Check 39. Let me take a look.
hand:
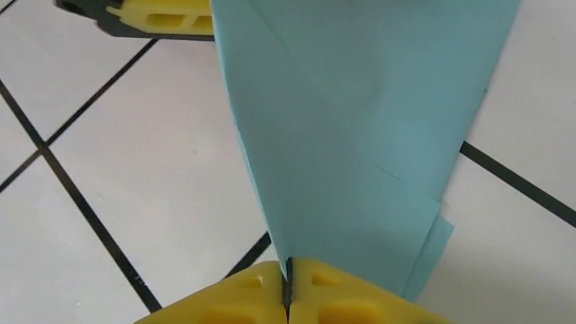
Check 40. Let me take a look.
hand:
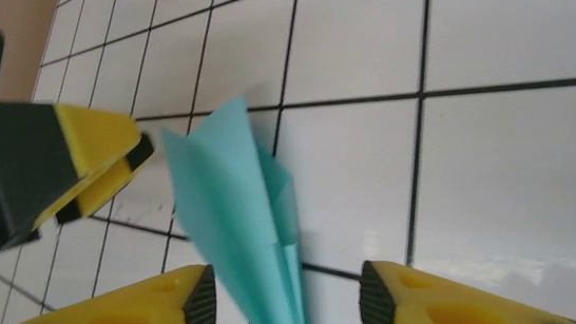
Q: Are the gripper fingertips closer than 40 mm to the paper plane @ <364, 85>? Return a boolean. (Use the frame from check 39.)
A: False
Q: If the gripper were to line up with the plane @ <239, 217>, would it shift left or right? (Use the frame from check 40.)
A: The plane @ <239, 217> is positioned to the gripper's left.
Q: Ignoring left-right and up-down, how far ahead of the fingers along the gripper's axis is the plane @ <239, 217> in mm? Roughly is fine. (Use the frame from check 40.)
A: Projected onto the approach axis, the distance from the fingertips to the plane @ <239, 217> comes to 140 mm.
